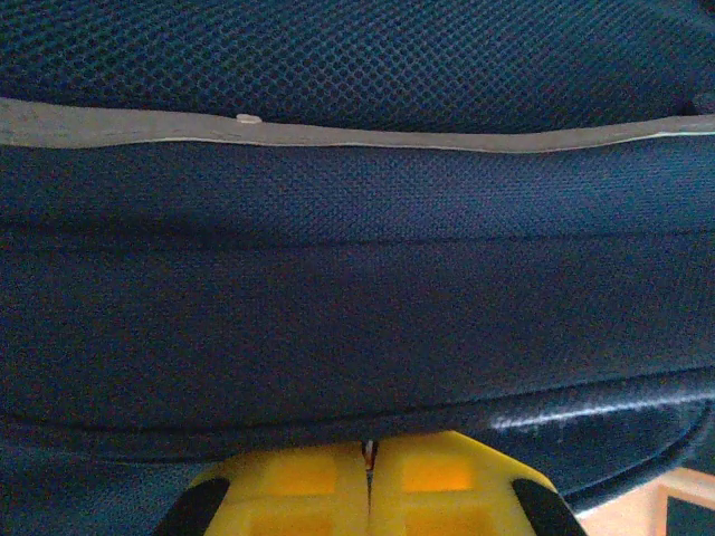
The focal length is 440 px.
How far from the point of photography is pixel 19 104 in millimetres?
71

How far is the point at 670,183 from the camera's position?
0.100 m

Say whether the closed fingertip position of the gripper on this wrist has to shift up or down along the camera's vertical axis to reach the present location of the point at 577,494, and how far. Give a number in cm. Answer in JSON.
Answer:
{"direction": "down", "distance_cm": 2.1}

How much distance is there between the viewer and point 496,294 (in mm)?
89

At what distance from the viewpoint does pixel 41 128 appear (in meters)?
0.072

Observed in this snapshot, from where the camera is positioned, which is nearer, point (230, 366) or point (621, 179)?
point (230, 366)

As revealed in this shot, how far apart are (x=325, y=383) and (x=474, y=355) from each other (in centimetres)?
2.8

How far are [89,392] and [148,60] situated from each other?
0.186 ft

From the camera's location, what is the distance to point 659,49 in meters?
0.103

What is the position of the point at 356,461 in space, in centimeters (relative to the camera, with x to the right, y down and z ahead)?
(0.0, 3.0, 6.9)

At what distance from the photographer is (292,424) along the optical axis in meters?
0.074

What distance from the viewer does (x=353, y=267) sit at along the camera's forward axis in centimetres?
8.6

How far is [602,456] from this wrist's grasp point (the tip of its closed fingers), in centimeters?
6.3

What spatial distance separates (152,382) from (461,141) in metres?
0.073

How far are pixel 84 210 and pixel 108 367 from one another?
0.027 metres

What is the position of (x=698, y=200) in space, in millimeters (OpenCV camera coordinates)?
(81, -16, 103)

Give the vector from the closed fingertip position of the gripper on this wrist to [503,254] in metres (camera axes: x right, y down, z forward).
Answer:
(0.030, -0.038, 0.000)

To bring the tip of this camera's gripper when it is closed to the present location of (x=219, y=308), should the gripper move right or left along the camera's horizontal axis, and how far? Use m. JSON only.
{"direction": "left", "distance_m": 0.026}

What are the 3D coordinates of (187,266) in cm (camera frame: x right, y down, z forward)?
(-3.0, -0.1, 7.9)

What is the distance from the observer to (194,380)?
0.074 metres

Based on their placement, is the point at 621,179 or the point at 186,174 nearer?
the point at 186,174

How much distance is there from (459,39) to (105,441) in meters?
0.098

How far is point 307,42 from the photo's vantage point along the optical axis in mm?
81
